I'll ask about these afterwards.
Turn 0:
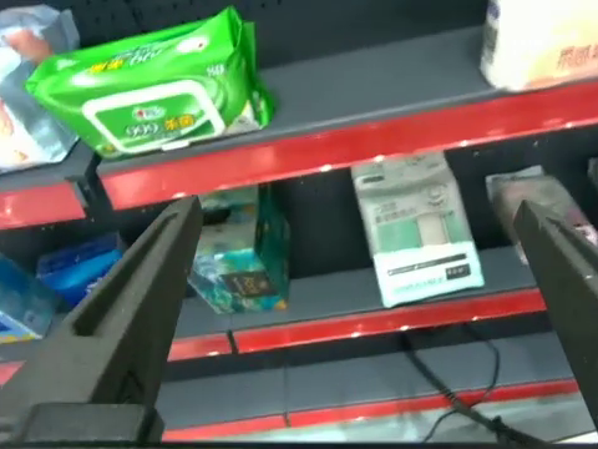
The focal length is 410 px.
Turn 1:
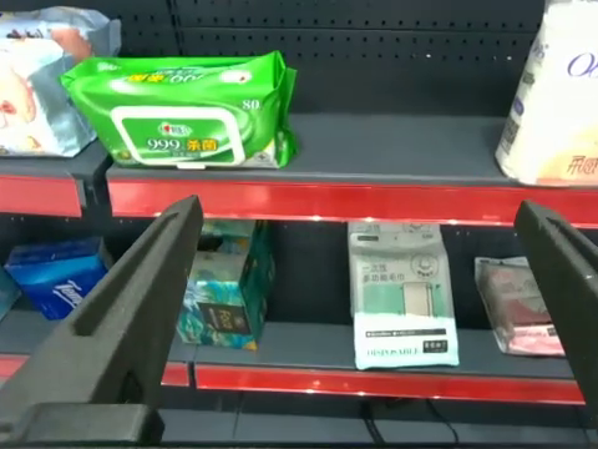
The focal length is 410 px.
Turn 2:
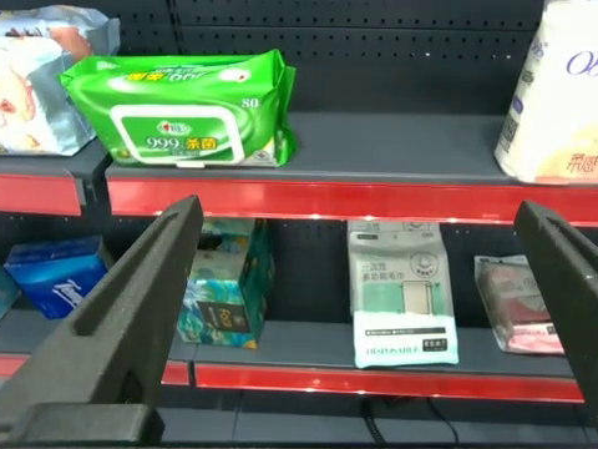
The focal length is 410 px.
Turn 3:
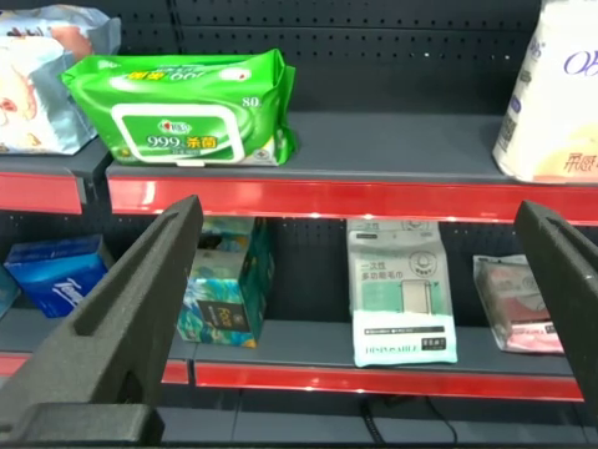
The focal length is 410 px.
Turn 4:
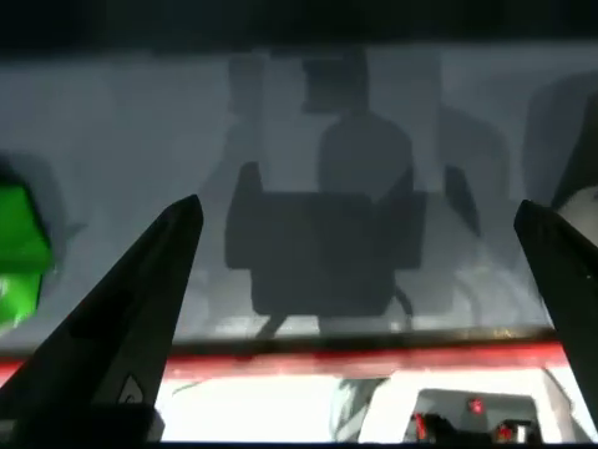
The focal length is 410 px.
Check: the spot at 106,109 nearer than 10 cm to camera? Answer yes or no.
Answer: no
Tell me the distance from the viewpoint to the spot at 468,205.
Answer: 18.6 cm
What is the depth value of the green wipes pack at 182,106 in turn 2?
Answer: 37.5 cm
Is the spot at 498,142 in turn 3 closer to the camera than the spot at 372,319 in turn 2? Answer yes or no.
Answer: yes
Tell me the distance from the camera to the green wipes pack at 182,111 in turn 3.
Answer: 38.0 cm
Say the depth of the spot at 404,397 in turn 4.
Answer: 18.6 cm
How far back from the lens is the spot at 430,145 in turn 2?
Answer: 45.7 cm
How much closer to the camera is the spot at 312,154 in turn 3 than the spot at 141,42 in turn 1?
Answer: 18.9 cm
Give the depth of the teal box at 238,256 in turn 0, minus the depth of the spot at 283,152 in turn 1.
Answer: 16.7 cm
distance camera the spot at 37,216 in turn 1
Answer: 77.4 cm
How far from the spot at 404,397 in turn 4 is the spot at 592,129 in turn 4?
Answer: 15.3 cm
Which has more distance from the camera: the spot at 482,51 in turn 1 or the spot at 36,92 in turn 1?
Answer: the spot at 482,51 in turn 1
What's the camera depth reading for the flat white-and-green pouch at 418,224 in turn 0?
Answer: 68.1 cm
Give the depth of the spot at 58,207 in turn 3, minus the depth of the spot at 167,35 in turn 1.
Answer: -18.3 cm
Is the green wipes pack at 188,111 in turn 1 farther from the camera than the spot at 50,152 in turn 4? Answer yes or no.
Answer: yes
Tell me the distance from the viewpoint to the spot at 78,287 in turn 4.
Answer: 19.0 cm
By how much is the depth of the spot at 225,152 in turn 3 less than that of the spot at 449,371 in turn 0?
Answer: 54.0 cm
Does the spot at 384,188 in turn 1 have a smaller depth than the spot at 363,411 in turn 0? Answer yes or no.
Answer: yes
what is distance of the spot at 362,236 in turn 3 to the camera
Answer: 73.8 cm
